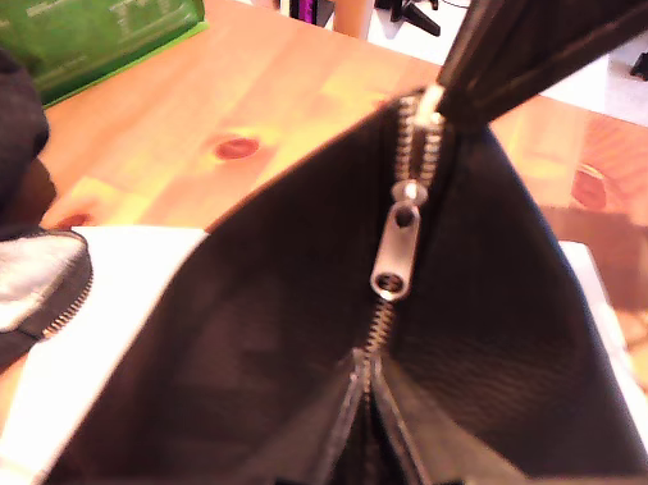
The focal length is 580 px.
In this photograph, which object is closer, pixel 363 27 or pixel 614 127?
pixel 614 127

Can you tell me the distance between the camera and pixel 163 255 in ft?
1.087

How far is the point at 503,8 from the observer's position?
0.398 ft

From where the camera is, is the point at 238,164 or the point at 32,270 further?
the point at 238,164

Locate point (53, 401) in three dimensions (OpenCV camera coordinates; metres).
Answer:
(-0.126, 0.074, 0.277)

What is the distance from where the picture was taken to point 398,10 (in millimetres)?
1056

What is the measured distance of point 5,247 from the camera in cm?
30.0

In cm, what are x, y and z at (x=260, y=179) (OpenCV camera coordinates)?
(-4.0, -4.0, 37.1)

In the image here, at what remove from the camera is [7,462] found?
259 mm

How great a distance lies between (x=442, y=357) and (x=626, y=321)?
9.04 inches

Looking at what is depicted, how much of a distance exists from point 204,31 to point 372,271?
378 mm

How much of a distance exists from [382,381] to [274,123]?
0.317 m

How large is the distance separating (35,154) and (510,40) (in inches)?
10.53

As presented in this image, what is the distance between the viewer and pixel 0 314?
292 mm

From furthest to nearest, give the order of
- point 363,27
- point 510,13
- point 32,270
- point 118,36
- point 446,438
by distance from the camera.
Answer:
point 363,27 → point 118,36 → point 32,270 → point 510,13 → point 446,438

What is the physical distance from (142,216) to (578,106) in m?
0.322

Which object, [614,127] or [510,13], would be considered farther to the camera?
[614,127]

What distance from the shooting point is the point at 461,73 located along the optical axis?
12.5 cm

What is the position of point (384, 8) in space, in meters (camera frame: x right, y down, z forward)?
(0.114, -0.437, 1.078)

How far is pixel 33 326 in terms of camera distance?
291 millimetres

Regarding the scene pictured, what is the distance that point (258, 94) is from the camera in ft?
1.382

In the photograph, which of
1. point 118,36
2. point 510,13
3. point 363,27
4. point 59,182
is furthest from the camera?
point 363,27

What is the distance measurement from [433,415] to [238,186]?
0.939 feet
